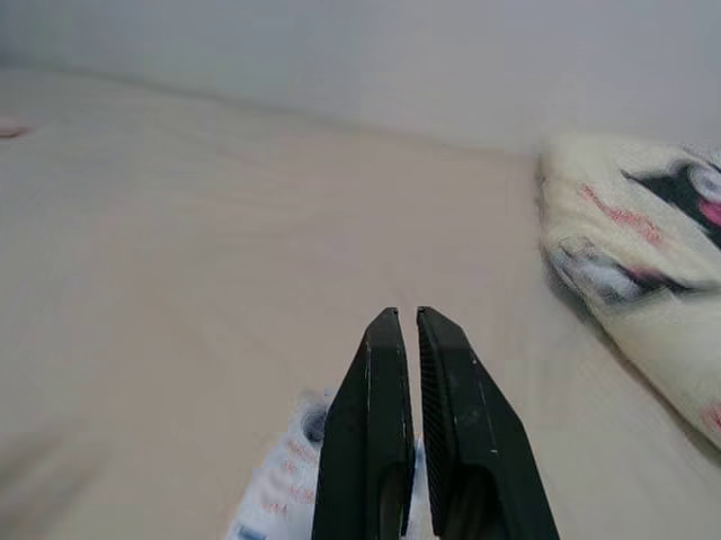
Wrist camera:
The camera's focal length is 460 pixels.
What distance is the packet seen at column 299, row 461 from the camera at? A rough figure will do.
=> approximately 40 cm
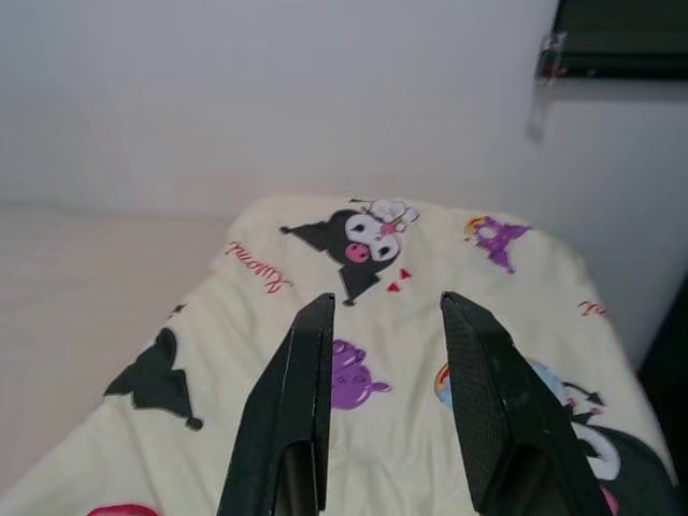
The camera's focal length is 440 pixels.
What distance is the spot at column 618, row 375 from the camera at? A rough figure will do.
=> approximately 55 cm
